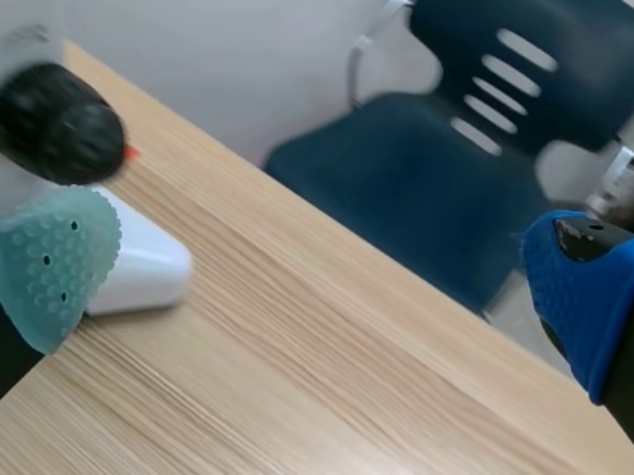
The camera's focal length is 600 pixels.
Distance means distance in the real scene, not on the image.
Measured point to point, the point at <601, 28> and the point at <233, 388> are 89.0 cm apart.
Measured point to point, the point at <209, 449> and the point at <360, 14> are 102.5 cm apart.
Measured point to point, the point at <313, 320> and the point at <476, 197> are 72.6 cm apart.
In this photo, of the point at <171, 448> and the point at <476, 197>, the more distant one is the point at <476, 197>.
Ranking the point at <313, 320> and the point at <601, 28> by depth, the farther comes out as the point at <601, 28>.
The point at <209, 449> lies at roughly 35.8 cm from the camera.
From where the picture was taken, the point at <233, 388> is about 38.7 cm away.
